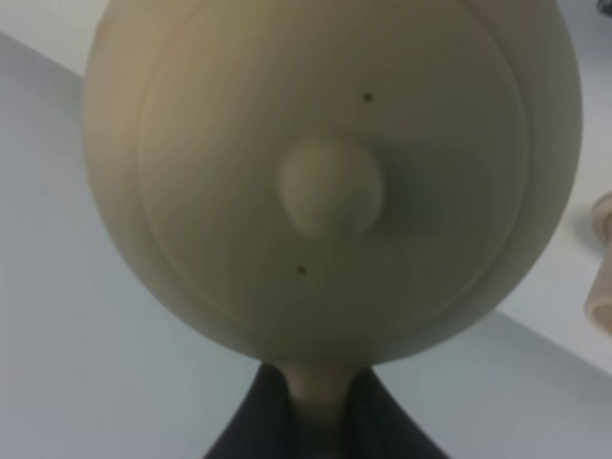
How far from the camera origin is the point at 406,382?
16.77 inches

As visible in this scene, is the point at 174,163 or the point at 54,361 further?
the point at 54,361

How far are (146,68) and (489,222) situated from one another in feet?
0.192

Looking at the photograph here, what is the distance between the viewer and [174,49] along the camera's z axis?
0.085 meters

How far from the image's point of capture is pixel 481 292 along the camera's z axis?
102 millimetres

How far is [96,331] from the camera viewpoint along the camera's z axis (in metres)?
0.438

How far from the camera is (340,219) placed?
0.292 feet

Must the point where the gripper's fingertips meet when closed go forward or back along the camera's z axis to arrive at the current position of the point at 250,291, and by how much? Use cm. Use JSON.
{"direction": "back", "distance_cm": 2.7}

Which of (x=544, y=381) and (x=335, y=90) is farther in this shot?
(x=544, y=381)

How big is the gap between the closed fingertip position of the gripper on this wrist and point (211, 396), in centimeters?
34.1

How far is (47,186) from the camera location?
45.8 centimetres

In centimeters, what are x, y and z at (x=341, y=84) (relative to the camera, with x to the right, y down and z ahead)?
(0.4, -2.1, 8.4)

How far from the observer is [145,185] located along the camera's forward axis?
0.091 meters

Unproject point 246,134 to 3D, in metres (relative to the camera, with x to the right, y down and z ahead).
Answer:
(-0.010, -0.015, 0.086)

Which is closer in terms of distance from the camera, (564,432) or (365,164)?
(365,164)

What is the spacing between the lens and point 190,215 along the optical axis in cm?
9.2

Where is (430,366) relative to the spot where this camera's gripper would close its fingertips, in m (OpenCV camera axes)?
(0.085, 0.069, 0.307)

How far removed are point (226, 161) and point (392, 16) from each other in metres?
0.032

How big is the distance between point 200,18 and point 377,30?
0.083 ft

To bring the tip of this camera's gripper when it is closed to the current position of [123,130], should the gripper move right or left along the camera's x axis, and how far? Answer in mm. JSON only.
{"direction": "left", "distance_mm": 32}

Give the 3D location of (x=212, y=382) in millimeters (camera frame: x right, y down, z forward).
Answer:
(-75, 114, 444)

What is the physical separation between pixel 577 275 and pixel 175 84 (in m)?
0.318

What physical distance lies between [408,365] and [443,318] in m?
0.341

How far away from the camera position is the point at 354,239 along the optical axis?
9.2cm

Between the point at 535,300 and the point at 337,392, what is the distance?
0.344 metres
